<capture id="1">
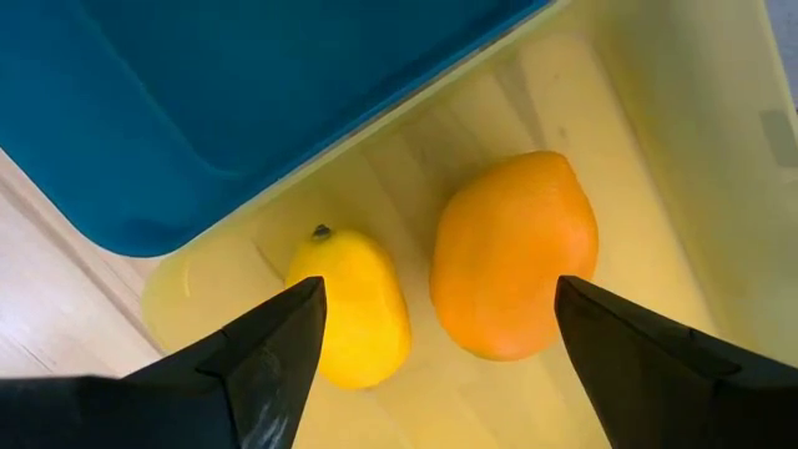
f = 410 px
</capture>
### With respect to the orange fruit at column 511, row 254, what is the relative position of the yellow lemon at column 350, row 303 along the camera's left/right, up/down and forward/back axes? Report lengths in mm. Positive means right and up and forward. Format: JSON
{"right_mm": -52, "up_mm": -19, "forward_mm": 18}

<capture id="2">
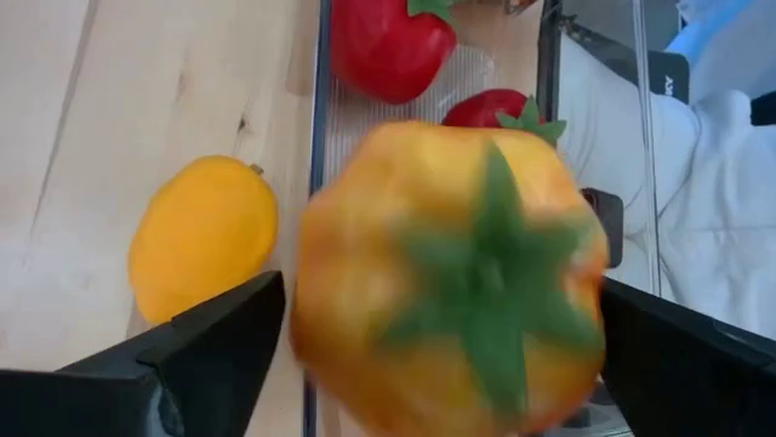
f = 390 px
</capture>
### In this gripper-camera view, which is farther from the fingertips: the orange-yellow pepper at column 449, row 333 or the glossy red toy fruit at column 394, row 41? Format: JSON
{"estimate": "glossy red toy fruit"}

